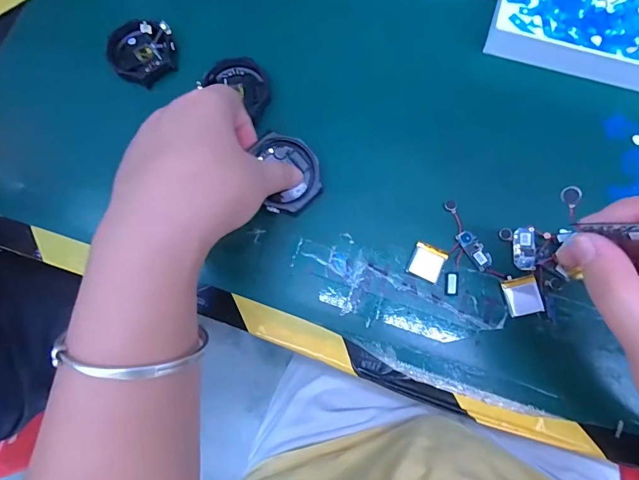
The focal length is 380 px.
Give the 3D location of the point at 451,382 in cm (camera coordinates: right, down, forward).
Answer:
(8.1, 8.8, 23.8)

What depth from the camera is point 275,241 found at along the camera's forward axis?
0.264 m

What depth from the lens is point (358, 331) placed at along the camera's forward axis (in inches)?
9.71

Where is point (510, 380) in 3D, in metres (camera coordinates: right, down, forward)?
(0.118, 0.087, 0.237)

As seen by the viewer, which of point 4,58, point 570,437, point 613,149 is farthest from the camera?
point 4,58

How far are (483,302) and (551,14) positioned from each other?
228 mm

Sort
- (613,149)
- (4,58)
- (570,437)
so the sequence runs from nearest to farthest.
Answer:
(570,437)
(613,149)
(4,58)

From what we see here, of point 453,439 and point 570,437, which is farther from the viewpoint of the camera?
point 453,439

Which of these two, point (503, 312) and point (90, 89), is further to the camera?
point (90, 89)

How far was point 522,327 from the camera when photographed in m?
0.244

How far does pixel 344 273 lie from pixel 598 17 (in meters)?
0.269

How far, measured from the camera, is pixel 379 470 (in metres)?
0.318

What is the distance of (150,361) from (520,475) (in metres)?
0.335

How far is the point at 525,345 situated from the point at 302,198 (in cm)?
17.1

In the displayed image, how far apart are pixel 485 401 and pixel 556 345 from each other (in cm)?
5.8

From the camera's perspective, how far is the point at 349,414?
0.375 m

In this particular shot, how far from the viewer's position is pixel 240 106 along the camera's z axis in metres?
0.247

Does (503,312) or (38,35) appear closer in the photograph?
(503,312)

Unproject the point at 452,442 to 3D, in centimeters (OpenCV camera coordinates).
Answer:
(11.5, 17.5, 33.2)

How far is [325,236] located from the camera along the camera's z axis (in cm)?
26.2

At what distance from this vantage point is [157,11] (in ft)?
1.070

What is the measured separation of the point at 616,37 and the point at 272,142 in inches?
10.51

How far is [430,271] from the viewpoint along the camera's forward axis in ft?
0.820
